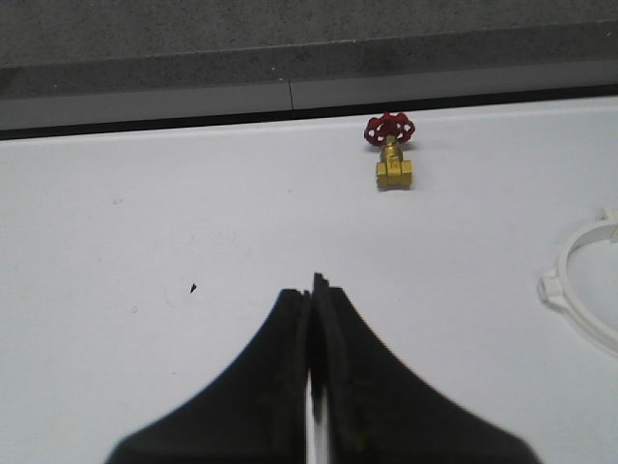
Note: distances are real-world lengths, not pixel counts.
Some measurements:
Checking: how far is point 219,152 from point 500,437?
around 503mm

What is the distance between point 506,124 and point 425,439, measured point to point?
around 517mm

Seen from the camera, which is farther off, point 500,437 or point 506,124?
point 506,124

